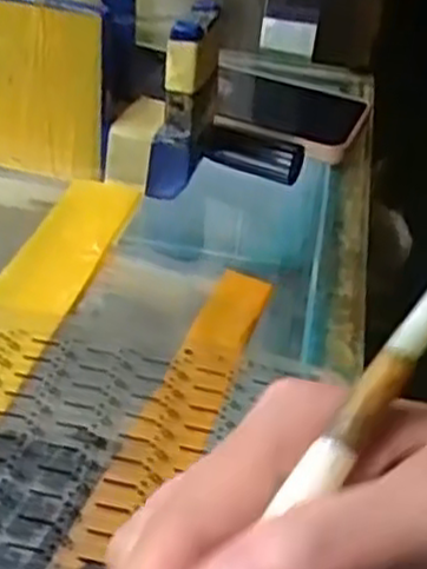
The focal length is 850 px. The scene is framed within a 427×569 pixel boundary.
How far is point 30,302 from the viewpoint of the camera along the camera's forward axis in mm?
322

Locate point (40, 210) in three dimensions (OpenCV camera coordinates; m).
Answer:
(-0.078, -0.032, 0.393)

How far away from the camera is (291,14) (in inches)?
26.58

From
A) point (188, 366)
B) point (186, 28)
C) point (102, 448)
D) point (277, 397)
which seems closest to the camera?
point (277, 397)

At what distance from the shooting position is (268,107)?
1.802 feet

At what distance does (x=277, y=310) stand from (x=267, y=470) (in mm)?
425

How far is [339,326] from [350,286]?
37 mm

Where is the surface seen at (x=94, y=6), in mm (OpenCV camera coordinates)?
(-51, -118, 387)

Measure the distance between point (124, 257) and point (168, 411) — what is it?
0.340 ft

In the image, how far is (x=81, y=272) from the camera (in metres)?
0.347

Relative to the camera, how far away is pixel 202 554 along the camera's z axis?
16.3cm

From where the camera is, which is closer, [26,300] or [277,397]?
[277,397]

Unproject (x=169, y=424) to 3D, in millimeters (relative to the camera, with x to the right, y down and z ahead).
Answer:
(-15, 46, 277)

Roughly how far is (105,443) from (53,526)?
37 millimetres

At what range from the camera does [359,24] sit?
723mm

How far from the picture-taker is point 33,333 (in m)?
0.308

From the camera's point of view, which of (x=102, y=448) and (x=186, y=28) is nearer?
(x=102, y=448)

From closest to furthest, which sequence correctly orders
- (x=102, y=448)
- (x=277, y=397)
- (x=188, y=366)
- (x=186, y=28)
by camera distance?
1. (x=277, y=397)
2. (x=102, y=448)
3. (x=188, y=366)
4. (x=186, y=28)

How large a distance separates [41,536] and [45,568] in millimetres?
11

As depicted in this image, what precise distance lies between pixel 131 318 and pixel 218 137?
0.149 meters

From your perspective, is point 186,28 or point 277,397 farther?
point 186,28

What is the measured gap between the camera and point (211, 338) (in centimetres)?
31.5

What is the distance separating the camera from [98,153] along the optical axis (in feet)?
1.353
